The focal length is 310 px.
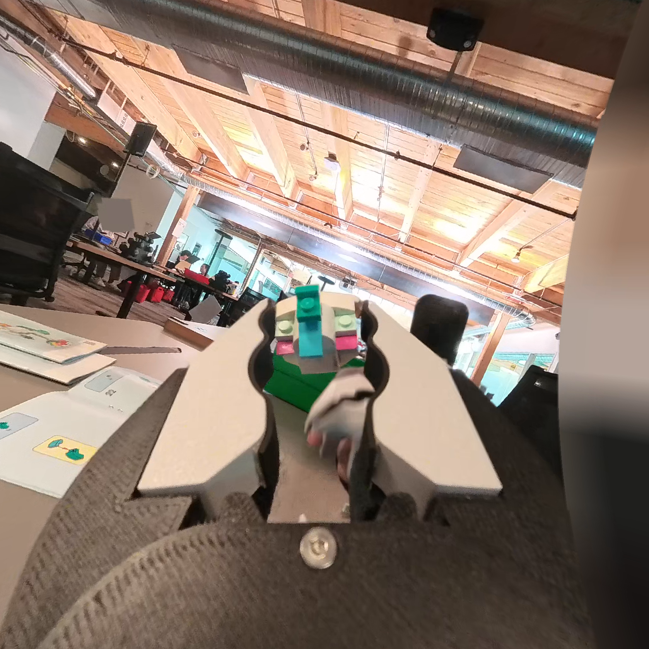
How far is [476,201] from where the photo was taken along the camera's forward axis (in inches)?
181.28

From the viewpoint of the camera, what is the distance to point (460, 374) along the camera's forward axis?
9.2cm

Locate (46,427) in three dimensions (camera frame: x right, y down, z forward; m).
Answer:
(-0.206, 0.077, 0.227)

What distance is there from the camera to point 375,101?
2.432 m

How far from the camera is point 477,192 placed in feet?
14.456

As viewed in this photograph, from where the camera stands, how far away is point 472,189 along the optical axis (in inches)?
171.58

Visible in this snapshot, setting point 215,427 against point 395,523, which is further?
point 215,427

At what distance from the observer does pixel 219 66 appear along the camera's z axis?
2806mm

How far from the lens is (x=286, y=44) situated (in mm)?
2386

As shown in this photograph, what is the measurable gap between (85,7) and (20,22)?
2.511m

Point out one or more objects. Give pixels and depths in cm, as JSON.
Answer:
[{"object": "open instruction booklet", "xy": [43, 442], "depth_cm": 21.3}]

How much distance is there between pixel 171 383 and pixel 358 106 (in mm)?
3040

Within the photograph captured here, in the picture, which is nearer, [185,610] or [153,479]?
[185,610]

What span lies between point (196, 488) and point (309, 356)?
72mm

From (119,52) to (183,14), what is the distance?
10.410 feet

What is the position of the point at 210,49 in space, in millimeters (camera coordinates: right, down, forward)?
(-937, -2265, 2654)

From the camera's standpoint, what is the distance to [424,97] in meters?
2.275
